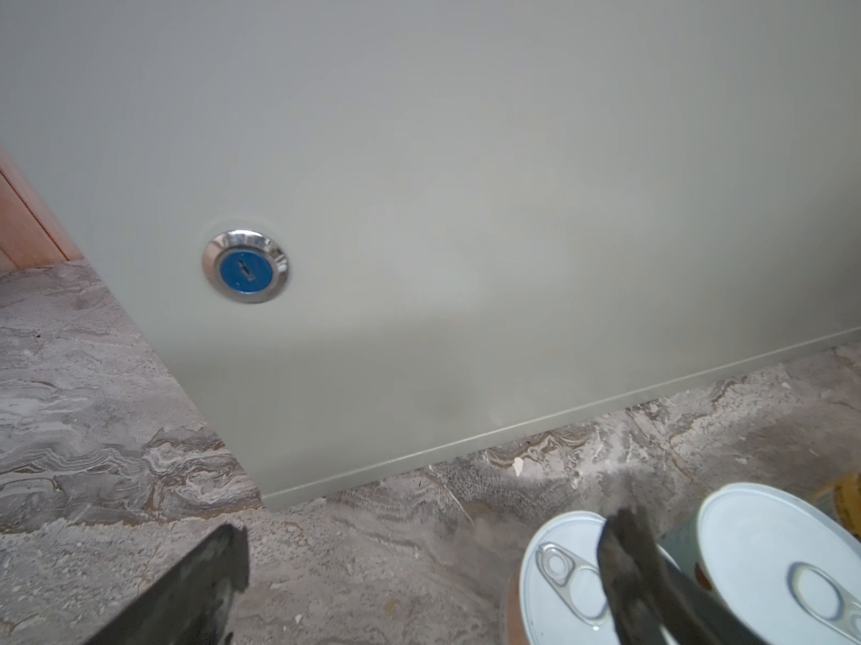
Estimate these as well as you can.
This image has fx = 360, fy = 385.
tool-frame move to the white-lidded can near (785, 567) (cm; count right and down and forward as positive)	[16.5, 7.2, 3.6]
